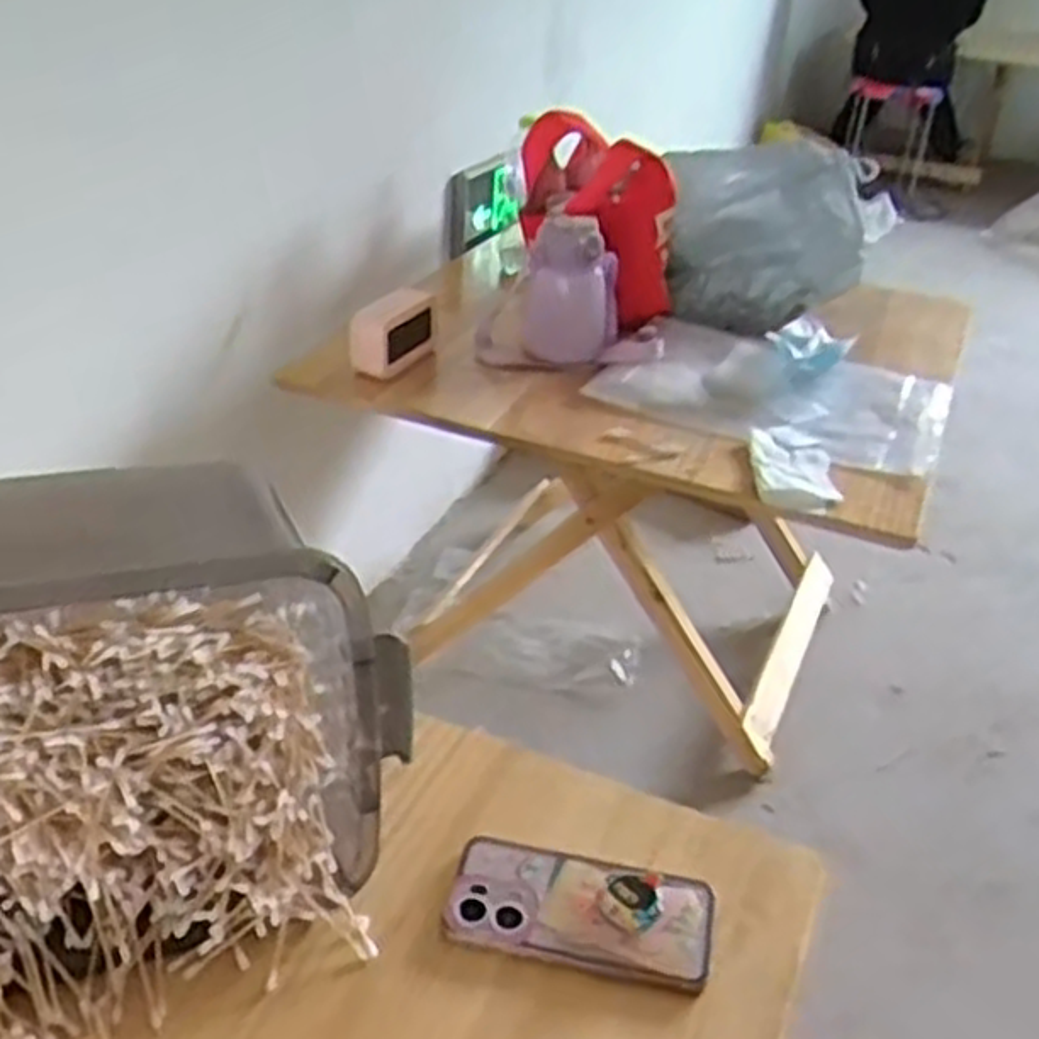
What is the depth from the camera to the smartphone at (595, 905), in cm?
69.2
